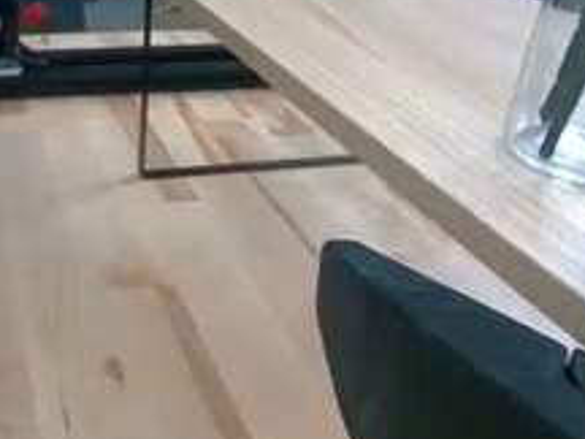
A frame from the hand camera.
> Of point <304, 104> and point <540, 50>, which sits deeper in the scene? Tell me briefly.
Point <304, 104>, I'd say.
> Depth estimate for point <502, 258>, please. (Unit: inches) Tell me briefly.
About 10.4 inches.
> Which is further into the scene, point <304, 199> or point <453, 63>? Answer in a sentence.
That's point <304, 199>.
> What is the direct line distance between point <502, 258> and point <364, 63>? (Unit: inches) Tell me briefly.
Best guess: 6.1 inches.
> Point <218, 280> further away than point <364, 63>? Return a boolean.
true
